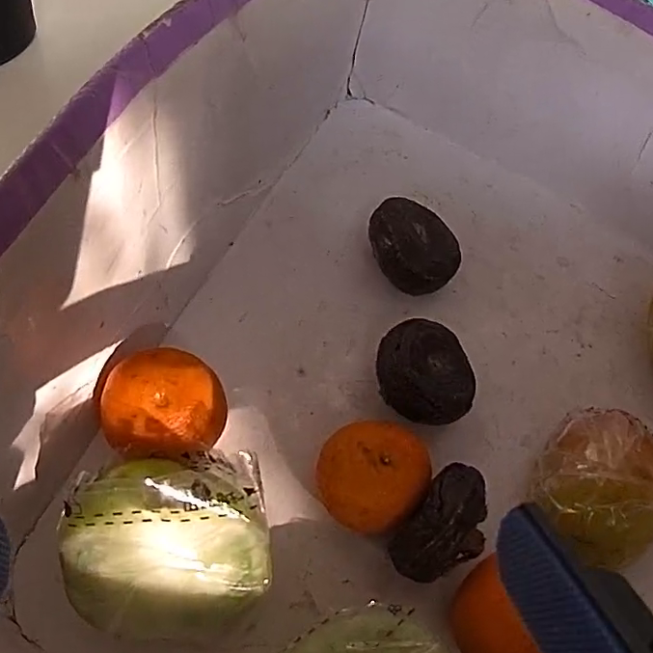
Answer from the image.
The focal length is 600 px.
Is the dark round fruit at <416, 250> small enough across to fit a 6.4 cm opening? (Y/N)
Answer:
Y
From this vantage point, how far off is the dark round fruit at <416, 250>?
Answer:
The dark round fruit at <416, 250> appears at a camera distance of 8.9 in.
